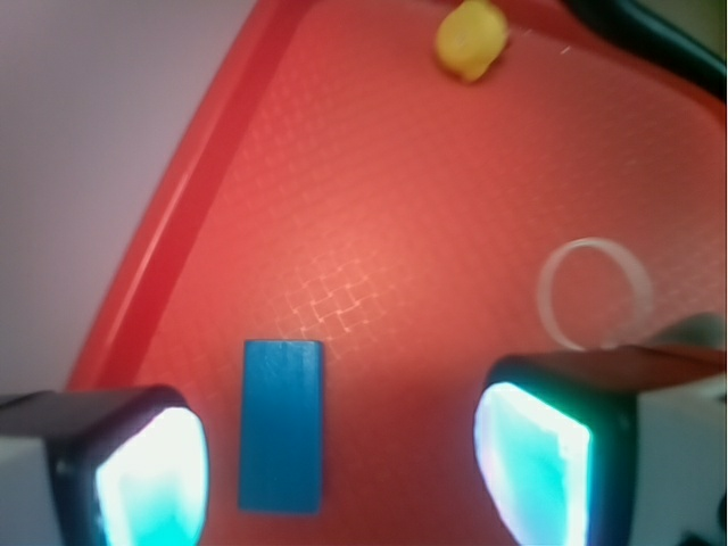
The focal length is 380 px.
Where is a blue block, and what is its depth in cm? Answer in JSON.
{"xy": [281, 423], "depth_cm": 13.2}
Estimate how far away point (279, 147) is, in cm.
16.2
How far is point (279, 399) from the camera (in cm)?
13.3
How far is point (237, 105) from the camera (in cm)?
16.2
